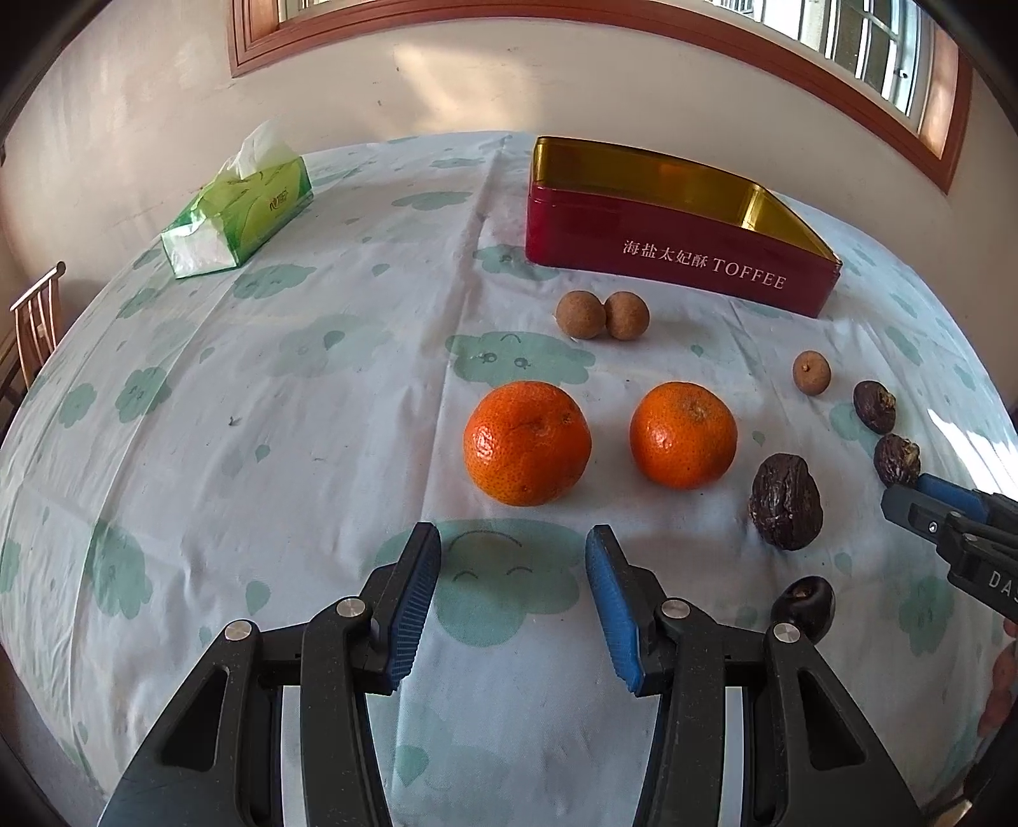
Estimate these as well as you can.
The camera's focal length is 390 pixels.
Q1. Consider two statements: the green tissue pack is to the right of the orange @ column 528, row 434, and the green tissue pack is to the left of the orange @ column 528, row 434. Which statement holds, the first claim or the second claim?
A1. the second claim

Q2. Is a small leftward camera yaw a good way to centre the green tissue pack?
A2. yes

